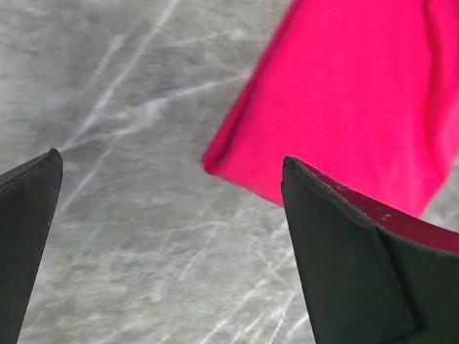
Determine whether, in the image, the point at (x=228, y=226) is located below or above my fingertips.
below
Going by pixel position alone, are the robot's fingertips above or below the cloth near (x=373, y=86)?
below
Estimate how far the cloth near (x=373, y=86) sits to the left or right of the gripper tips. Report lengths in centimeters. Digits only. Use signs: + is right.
13.7
